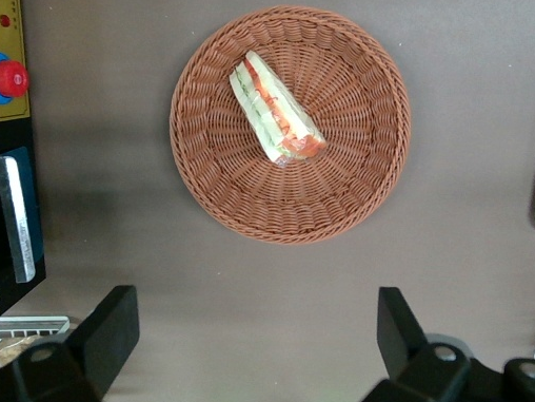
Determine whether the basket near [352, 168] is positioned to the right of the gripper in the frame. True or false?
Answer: true
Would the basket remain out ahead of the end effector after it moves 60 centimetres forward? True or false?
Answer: false
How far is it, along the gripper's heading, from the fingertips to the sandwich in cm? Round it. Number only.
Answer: 30
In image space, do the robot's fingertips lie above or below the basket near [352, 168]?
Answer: below
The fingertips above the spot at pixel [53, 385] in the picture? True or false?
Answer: true
